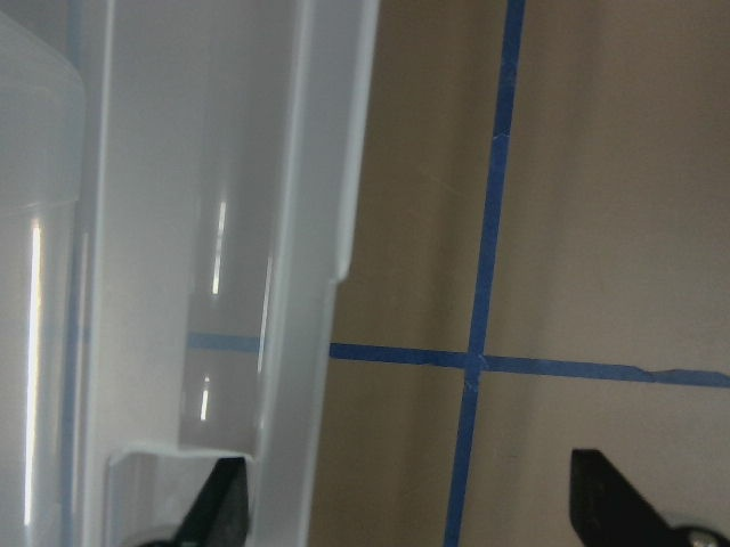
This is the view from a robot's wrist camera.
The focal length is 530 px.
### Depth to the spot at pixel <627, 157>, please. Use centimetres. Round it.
31

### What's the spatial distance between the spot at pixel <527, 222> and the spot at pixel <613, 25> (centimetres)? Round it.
12

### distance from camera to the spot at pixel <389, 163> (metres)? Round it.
0.31

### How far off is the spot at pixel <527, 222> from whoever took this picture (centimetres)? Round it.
32

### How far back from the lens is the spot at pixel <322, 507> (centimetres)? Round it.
34

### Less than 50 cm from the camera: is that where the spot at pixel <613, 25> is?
yes

